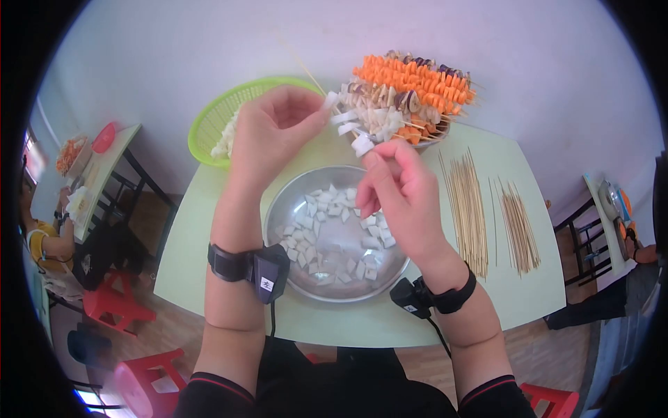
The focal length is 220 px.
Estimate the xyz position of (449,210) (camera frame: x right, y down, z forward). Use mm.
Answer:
(222, 11, 421)

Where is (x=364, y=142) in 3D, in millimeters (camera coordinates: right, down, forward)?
(19, -60, 200)

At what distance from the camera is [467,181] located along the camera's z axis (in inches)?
17.94

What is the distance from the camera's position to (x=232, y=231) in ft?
0.603

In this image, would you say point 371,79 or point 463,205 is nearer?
point 371,79

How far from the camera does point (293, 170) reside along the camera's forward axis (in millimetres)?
429

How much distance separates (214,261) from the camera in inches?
7.46

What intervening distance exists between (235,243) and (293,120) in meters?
0.145

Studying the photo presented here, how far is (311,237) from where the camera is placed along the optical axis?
0.367 metres

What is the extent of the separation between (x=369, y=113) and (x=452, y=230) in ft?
0.925

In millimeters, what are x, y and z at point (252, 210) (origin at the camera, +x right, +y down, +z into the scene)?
(-87, 5, 187)

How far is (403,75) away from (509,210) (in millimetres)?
407

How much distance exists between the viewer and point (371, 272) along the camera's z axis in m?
0.337

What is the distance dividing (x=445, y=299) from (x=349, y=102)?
1.255 ft

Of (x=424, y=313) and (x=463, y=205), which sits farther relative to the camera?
(x=463, y=205)

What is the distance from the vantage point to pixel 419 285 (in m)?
0.252

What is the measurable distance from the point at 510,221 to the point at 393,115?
1.274ft

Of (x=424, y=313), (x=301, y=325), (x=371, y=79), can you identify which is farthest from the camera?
(x=371, y=79)

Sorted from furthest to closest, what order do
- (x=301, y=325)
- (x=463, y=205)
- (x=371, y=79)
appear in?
(x=463, y=205)
(x=371, y=79)
(x=301, y=325)

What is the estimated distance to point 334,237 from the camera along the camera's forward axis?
0.372m

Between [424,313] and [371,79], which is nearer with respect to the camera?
[424,313]

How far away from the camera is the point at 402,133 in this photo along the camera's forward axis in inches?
13.15

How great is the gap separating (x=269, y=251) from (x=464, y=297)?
226 millimetres
